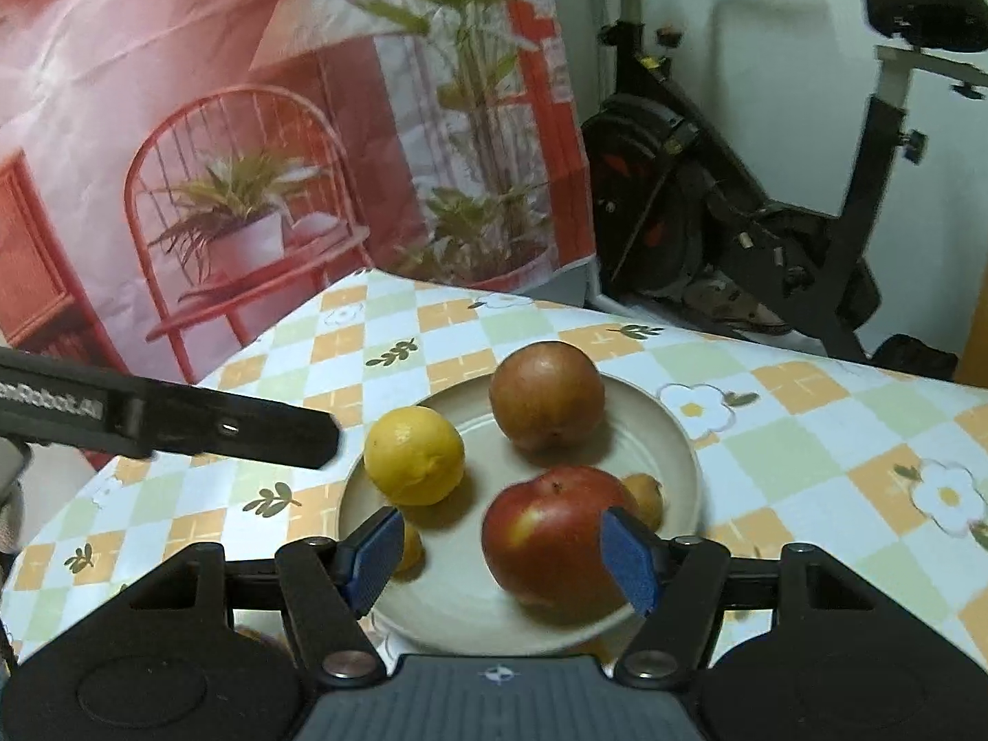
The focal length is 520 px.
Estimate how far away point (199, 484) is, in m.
0.35
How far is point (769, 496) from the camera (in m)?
0.24
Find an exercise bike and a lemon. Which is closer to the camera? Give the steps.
Exercise bike: pixel (680, 208), depth ≈ 98.5 cm
Lemon: pixel (412, 450), depth ≈ 25.6 cm
Compare the depths: 25.6 < 98.5
Closer to the camera: lemon
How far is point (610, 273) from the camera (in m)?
1.25
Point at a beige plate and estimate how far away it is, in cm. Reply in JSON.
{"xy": [454, 609], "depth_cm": 23.2}
